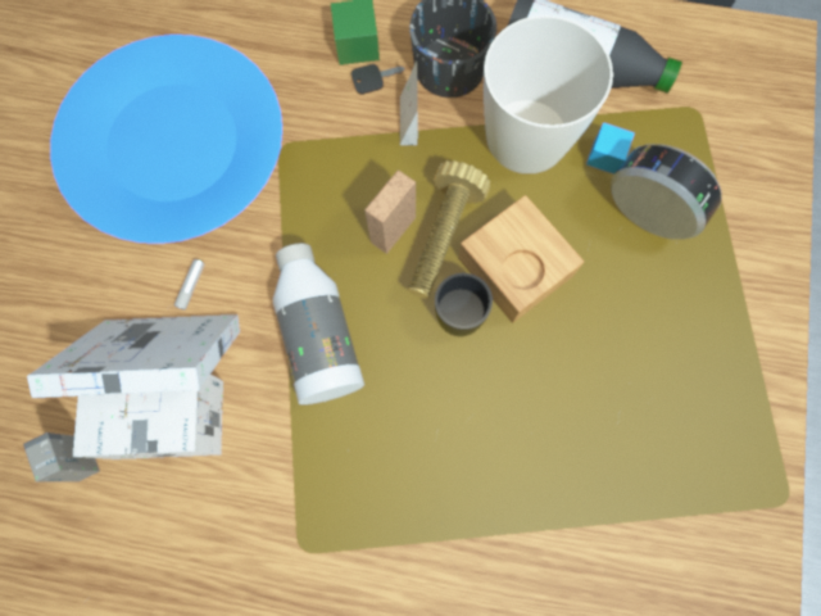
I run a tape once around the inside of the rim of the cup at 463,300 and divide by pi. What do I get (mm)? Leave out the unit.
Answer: 42
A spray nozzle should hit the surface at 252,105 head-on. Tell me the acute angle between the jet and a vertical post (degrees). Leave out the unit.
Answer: 16
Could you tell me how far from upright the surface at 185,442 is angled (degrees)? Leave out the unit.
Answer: 90
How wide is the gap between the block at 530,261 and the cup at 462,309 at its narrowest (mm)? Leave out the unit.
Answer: 6
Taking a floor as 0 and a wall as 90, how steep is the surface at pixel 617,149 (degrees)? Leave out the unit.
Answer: 1
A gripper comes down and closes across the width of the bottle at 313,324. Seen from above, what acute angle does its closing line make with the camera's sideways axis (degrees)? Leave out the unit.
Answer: 15
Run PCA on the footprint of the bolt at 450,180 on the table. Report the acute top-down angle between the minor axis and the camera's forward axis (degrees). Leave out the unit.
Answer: 69
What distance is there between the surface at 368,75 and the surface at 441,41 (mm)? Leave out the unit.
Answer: 79
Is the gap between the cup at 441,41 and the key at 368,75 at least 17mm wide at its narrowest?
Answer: no
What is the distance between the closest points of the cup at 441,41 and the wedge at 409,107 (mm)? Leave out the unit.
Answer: 7
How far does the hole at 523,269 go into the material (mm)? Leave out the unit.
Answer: 9
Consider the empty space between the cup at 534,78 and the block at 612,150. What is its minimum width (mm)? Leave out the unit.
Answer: 18
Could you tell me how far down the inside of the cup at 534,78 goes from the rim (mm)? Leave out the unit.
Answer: 100
